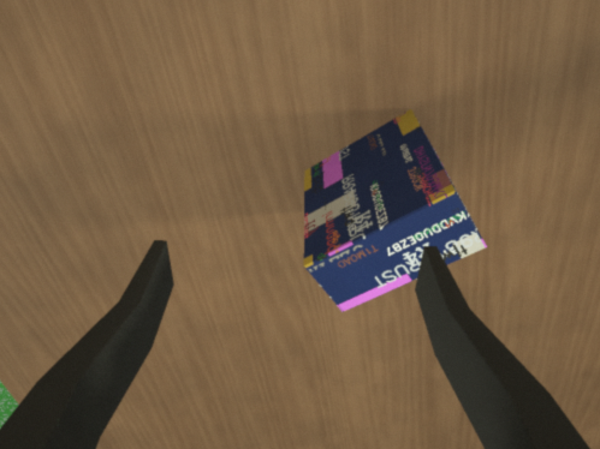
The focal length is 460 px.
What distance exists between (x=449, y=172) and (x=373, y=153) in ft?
0.21

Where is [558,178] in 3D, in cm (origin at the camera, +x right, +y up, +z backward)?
(15.7, 2.8, -28.4)

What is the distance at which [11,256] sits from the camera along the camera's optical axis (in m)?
0.32

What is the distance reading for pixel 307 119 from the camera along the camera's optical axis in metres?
0.26

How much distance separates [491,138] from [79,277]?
29.4cm

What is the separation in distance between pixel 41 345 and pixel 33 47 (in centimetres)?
24.7

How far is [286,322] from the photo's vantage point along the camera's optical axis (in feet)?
1.17

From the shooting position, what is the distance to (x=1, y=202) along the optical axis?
0.30 metres

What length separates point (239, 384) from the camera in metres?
0.40

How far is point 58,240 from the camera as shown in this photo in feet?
1.04

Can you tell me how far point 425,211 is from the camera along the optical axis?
0.620 ft

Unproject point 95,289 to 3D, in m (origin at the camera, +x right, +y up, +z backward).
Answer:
(-0.153, -0.049, -0.341)

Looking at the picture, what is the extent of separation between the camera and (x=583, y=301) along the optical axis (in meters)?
0.34

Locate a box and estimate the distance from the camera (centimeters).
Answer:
(381,214), 20.1 centimeters
